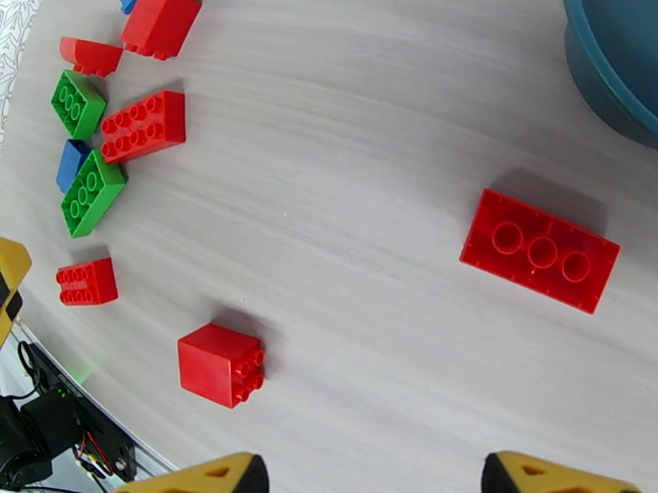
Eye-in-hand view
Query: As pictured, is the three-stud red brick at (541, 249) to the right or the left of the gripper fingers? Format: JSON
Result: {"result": "right"}
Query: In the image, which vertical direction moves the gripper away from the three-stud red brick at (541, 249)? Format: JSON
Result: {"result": "down"}
